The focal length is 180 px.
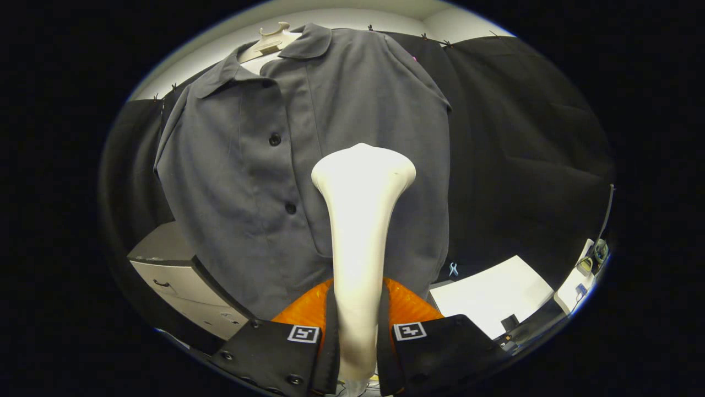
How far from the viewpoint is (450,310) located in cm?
51.5

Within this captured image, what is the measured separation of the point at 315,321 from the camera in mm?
77

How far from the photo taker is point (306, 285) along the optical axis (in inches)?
9.74

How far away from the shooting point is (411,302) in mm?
92

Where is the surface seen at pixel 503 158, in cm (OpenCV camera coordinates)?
(84.1, -31.1, 74.8)

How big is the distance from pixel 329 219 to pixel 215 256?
0.204 metres

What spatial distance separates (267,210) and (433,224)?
8.91 inches

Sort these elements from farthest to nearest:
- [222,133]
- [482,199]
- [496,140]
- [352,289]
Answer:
[482,199] → [496,140] → [222,133] → [352,289]

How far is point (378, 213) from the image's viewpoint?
0.132 metres

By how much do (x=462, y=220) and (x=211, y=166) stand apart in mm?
1214

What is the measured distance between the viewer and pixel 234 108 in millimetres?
171

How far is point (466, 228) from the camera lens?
1.014m

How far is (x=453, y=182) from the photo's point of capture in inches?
37.37

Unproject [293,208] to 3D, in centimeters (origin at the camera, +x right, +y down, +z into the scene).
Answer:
(-8.1, 0.3, 22.0)

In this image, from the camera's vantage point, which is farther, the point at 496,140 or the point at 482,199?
the point at 482,199

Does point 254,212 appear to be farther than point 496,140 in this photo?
No

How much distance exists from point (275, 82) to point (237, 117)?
0.245ft

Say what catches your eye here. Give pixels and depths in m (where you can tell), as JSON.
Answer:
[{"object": "cream-white garment steamer", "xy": [360, 220], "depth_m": 0.128}, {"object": "white table", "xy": [495, 293], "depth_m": 0.506}, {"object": "pale hanger", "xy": [271, 39]}, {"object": "white drawer cabinet", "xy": [182, 281]}]
